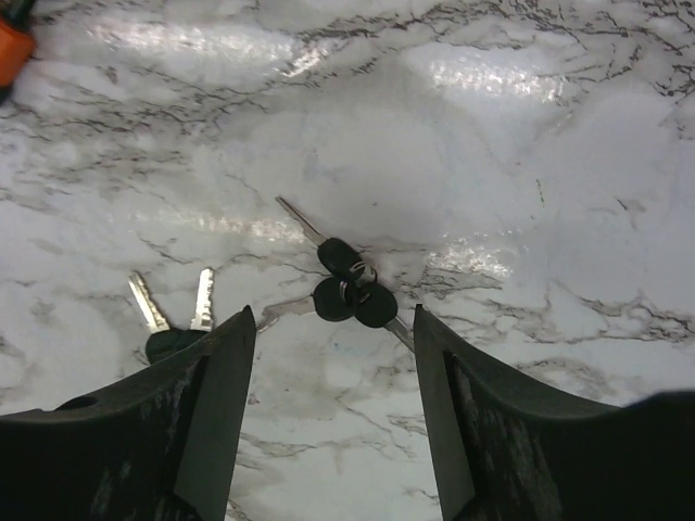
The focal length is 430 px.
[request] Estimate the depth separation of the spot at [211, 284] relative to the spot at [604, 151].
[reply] Close to 41 mm.
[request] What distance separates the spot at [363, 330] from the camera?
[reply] The spot at [363, 330] sits about 226 mm away.
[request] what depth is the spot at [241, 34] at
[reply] Its depth is about 180 mm.
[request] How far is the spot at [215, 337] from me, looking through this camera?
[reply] Roughly 115 mm from the viewpoint.
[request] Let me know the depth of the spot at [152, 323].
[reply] Close to 236 mm.
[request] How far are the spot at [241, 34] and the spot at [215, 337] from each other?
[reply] Somewhere around 135 mm.
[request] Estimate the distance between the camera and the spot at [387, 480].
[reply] 262 mm or so.
